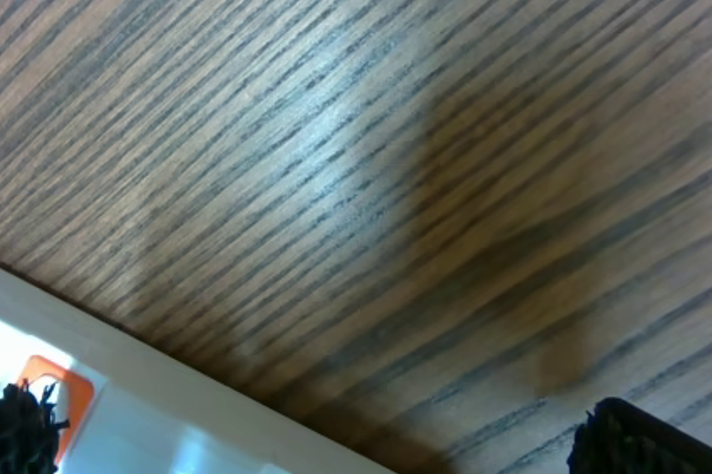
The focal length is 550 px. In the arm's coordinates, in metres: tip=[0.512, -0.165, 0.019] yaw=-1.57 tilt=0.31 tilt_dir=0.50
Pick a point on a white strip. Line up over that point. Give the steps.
White strip: at (183, 427)
Going straight down, the gripper lands at: (343, 372)
Error right in the picture ≈ -0.028 m
Error up in the picture ≈ -0.005 m
Picture right, in the arm's axes = (cos(yaw), sin(yaw)) = (cos(-1.57), sin(-1.57)) = (0.001, -1.000)
Picture up, in the arm's axes = (-sin(yaw), cos(yaw)) = (1.000, 0.001)
Move = error right × picture right + error up × picture up = -0.028 × (0.001, -1.000) + (-0.005) × (1.000, 0.001) = (-0.005, 0.028) m
New position = tip + move = (0.512, -0.165) + (-0.005, 0.028) = (0.507, -0.137) m
Distance to move = √((-0.005)² + 0.028²) = 0.028 m
Lined up before the move (within 0.02 m)? 0.028 ≥ 0.02, so no
